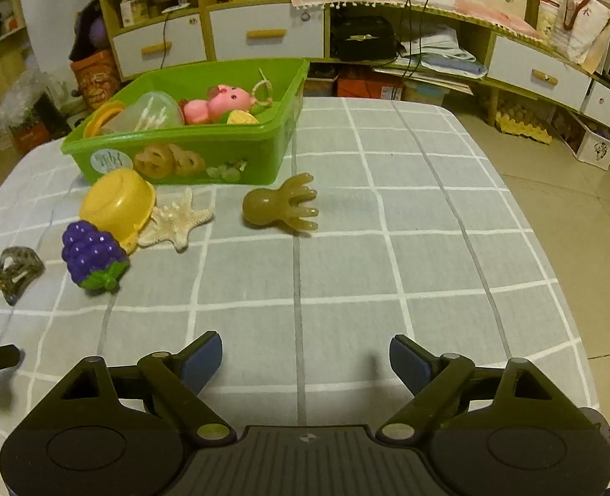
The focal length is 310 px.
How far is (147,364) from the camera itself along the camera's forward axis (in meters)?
0.079

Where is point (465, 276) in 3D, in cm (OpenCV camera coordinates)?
(12.0, 2.0, 21.3)

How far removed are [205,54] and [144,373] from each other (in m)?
1.103

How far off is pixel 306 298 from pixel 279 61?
31.9cm

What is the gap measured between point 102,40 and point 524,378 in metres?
1.404

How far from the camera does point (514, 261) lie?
0.220m

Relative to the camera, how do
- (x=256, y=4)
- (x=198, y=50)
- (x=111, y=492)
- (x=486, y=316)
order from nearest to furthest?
1. (x=111, y=492)
2. (x=486, y=316)
3. (x=256, y=4)
4. (x=198, y=50)

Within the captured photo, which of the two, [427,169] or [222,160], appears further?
[427,169]

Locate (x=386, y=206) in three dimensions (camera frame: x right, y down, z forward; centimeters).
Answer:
(6.9, -3.6, 26.0)

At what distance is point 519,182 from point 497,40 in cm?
48.3

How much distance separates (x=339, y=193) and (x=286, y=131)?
0.277 feet

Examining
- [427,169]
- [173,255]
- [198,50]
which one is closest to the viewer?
[173,255]

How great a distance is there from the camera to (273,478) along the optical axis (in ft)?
0.136

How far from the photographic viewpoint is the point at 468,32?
790 mm

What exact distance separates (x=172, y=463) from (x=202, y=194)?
0.823 feet

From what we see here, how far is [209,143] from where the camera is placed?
24.5cm

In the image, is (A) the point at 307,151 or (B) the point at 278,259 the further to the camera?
(A) the point at 307,151

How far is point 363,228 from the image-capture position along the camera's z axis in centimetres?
24.4

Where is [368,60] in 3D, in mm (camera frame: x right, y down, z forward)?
(196, -586, 836)

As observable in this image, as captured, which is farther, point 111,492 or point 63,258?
point 63,258

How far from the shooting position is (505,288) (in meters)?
0.204

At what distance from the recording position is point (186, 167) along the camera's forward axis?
0.885 feet

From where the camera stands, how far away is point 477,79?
0.817m
